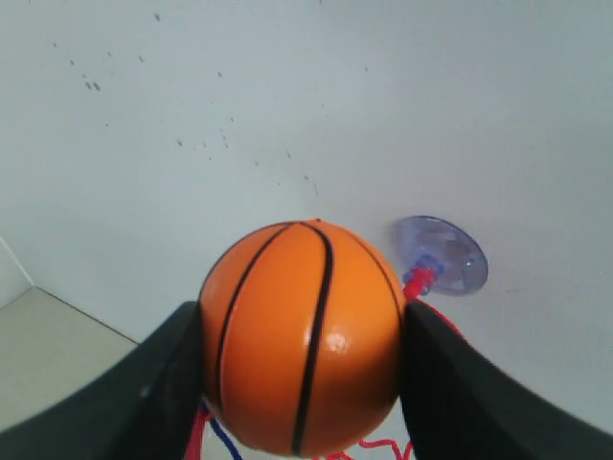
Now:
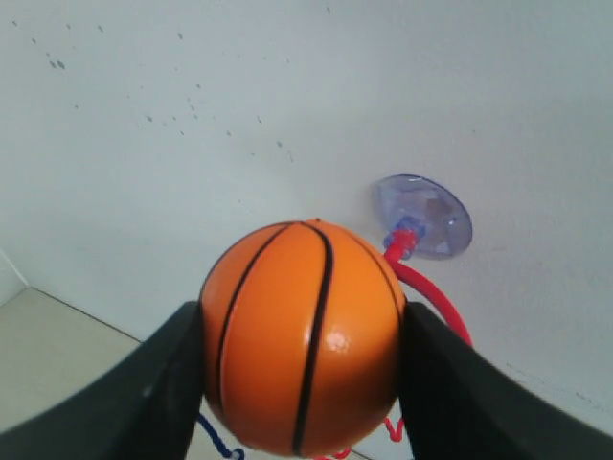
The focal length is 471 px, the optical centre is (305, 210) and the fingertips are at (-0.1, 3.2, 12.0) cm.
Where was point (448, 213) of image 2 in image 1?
[466, 254]
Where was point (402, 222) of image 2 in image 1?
[422, 260]
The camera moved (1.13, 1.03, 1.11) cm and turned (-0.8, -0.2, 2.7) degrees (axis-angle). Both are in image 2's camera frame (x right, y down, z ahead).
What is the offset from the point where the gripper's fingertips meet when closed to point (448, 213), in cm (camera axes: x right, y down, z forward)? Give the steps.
Same point in image 1: (466, 254)
Lens distortion: small
With the camera's turn undone = (466, 254) rotated by (0.8, 0.2, -2.7) degrees = (469, 240)
Disparity in y = 240 - 213 = 27 px
Pixels from centre = 240 - 210 = 30 px
Depth = (focal length * move down - pixels from centre * move ahead) / disparity = (471 * 1.03 - 30 * 1.11) / 27 = (485.13 - 33.3) / 27 = 451.83 / 27 = 16.7 cm
Right of the camera = (x - centre x) * depth / focal length = (448 - 305) * 16.7 / 471 = 5.1 cm
Down from the camera = (y - centre y) * depth / focal length = (213 - 210) * 16.7 / 471 = 0.1 cm
Offset = (right, down, depth) - fingertips = (5.1, 0.1, 16.7) - (-0.1, 3.2, 12.0) = (5.2, -3.1, 4.7) cm
Between the fingers? no
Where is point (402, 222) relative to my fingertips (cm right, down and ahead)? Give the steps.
Same point in image 1: (422, 260)
Lens distortion: small
With the camera's turn undone = (422, 260) rotated by (0.8, 0.2, -2.7) degrees = (426, 248)
Disparity in y = 248 - 222 = 26 px
Pixels from centre = 248 - 210 = 38 px
Depth = (focal length * move down - pixels from centre * move ahead) / disparity = (471 * 1.03 - 38 * 1.11) / 26 = (485.13 - 42.18) / 26 = 442.95 / 26 = 17.0 cm
Right of the camera = (x - centre x) * depth / focal length = (402 - 305) * 17.0 / 471 = 3.5 cm
Down from the camera = (y - centre y) * depth / focal length = (222 - 210) * 17.0 / 471 = 0.4 cm
Offset = (right, down, depth) - fingertips = (3.5, 0.4, 17.0) - (-0.1, 3.2, 12.0) = (3.6, -2.8, 5.0) cm
Between the fingers? no
